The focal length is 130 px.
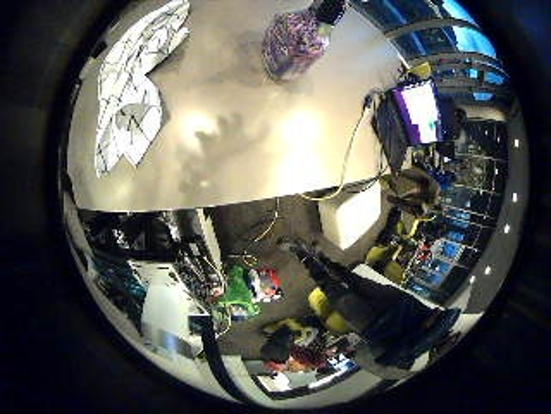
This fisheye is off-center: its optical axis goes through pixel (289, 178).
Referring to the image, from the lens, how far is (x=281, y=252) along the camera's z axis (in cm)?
111.6

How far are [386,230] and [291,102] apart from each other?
9.135 ft

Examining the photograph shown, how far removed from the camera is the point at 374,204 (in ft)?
3.56

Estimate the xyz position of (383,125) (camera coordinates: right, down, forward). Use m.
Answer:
(0.357, -0.189, 0.433)

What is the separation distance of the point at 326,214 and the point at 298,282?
40.76 inches

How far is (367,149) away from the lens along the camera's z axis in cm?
41.2

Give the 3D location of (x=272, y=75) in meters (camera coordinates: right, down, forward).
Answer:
(-0.042, -0.200, 0.225)

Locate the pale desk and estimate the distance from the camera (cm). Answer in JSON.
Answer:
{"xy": [259, 128], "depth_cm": 24.7}

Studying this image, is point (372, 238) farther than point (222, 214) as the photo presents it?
Yes

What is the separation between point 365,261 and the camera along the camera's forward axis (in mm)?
1910

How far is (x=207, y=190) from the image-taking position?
21.5cm

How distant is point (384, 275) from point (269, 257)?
7.039ft

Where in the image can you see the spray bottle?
(293, 38)

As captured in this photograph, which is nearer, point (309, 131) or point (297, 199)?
point (309, 131)

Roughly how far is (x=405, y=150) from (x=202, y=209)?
3.758 feet

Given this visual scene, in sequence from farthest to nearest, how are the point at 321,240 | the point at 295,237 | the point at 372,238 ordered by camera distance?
the point at 372,238
the point at 321,240
the point at 295,237

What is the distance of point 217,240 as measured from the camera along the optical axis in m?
0.84

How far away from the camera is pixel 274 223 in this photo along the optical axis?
1048mm

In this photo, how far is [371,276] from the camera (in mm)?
1524
